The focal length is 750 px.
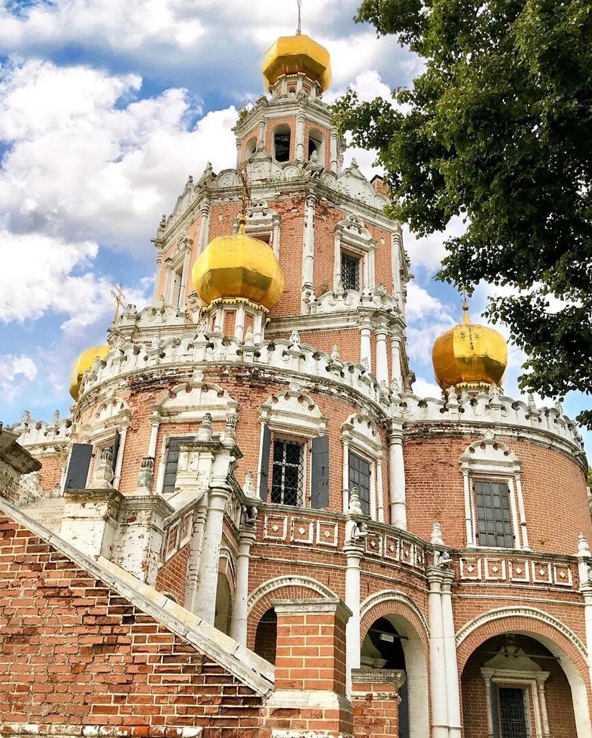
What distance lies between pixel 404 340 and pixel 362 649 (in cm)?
1230

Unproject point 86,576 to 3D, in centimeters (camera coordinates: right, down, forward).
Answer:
(-176, 174, 625)

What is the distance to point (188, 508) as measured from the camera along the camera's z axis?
10.6 meters

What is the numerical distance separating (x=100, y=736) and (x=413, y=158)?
10.1 metres

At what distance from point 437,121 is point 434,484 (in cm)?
1196

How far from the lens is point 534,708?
1892 cm

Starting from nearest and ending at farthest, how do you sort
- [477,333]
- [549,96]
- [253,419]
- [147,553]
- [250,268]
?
[147,553]
[549,96]
[253,419]
[250,268]
[477,333]

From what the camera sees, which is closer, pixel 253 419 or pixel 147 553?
pixel 147 553

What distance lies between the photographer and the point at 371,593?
53.4ft

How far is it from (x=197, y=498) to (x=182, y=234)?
20377mm

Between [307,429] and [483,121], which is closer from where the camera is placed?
[483,121]

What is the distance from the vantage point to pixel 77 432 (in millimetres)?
19719

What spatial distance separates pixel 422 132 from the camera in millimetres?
12102

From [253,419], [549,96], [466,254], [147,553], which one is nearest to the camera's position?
[147,553]

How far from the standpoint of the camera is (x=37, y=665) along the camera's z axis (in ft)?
19.5

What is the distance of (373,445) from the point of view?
19.8m

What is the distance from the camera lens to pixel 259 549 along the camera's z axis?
15.4 meters

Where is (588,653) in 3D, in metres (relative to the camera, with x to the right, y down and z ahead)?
(7.00, 6.81, 17.86)

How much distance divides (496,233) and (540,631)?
11048 mm

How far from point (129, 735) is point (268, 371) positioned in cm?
1298

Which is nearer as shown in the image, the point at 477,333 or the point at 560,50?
the point at 560,50

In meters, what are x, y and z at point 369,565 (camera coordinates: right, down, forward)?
(1.63, 4.35, 16.52)

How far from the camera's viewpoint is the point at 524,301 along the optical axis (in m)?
12.0
